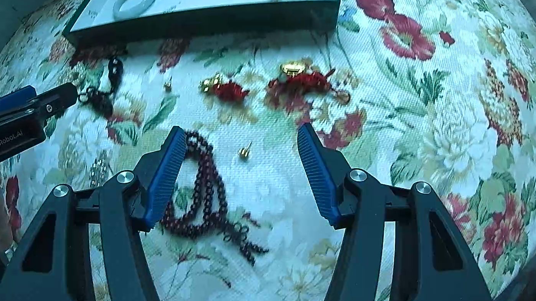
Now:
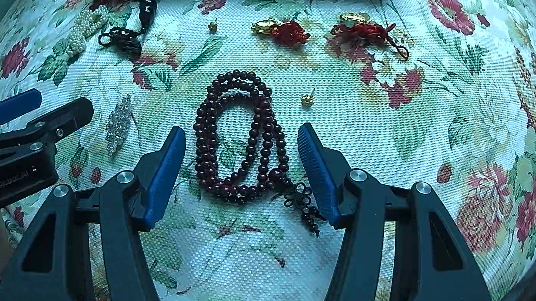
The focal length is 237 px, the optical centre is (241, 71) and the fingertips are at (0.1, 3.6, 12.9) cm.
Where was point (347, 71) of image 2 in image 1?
[283, 123]
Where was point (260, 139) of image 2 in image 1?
[204, 187]
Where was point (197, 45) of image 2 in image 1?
[156, 104]
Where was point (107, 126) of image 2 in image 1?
[90, 176]
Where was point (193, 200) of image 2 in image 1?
[158, 234]
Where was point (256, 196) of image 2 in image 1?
[203, 232]
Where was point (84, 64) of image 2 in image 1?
[68, 119]
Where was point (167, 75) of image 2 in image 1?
[133, 131]
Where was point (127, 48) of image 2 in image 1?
[100, 107]
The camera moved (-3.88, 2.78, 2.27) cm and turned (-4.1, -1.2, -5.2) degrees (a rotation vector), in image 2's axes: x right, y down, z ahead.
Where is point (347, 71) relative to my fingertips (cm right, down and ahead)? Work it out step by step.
Match in image 1: (283, 123)
Lens distortion: too large to triangulate
Depth by eye ≈ 14.5 cm
Right of the camera ≈ 6.9 cm
Down from the camera ≈ 0.0 cm
From the fingertips = (right, down, depth) - fingertips = (6.9, 0.0, 14.5) - (0.1, 3.6, 12.9) = (6.8, -3.6, 1.6) cm
Between the fingers? no
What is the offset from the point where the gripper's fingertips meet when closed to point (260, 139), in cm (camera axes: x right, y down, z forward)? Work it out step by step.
Match in image 1: (204, 187)
Lens distortion: too large to triangulate
Depth by eye ≈ 13.0 cm
Right of the camera = (x - centre x) × depth / focal length = (260 - 241) × 13.0 / 237 = 1.0 cm
Down from the camera = (y - centre y) × depth / focal length = (139 - 71) × 13.0 / 237 = 3.7 cm
From the fingertips = (right, down, depth) - fingertips = (1.0, 3.7, 13.0) - (0.1, 3.6, 12.9) = (0.9, 0.1, 0.1) cm
Between the fingers? yes
